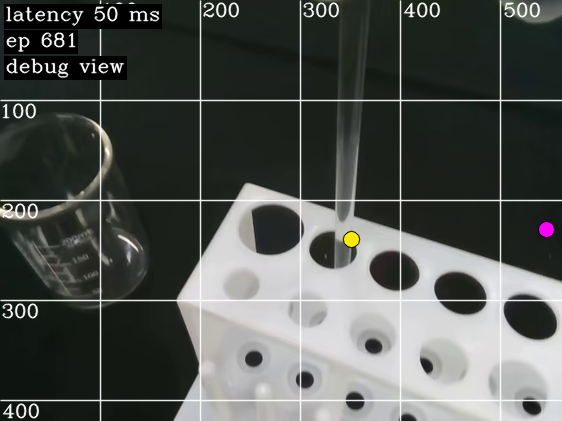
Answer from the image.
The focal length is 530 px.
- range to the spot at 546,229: 35.3 centimetres
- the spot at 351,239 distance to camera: 24.4 centimetres
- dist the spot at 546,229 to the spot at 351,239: 17.7 centimetres
